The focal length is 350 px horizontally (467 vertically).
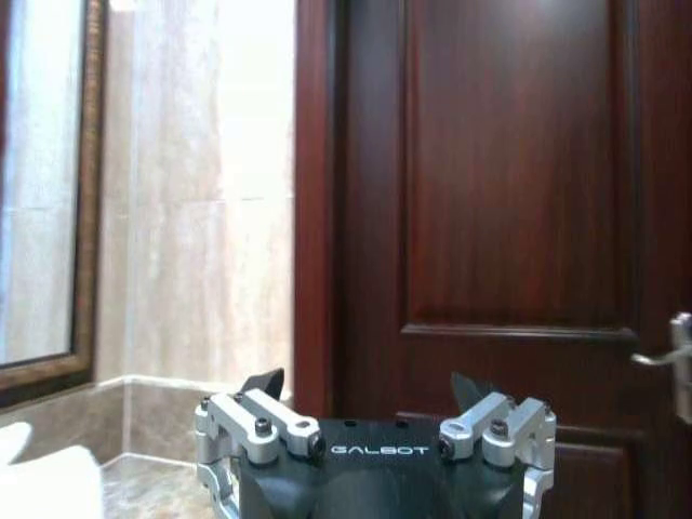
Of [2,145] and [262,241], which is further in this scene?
[2,145]

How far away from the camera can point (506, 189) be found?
70.9 cm

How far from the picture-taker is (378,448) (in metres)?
0.121

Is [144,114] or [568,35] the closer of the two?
[568,35]

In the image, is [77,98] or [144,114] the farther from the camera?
[144,114]

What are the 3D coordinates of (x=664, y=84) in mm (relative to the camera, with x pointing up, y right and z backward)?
(245, 579, -652)

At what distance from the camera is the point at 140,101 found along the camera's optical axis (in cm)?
78.5

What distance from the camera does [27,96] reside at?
32.15 inches

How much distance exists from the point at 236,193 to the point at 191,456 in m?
0.412

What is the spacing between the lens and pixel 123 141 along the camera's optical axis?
0.760 meters

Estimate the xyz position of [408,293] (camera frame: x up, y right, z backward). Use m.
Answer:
(-0.051, 0.120, -0.743)

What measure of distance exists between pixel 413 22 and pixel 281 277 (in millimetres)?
499

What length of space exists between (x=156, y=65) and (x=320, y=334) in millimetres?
587

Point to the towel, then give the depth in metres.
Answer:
(44, 480), 0.413 metres

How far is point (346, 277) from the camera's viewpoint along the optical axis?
0.759 meters

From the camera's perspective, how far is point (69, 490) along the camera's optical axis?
1.371 feet

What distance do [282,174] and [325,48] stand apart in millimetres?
203

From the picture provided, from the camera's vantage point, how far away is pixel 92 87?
0.660m
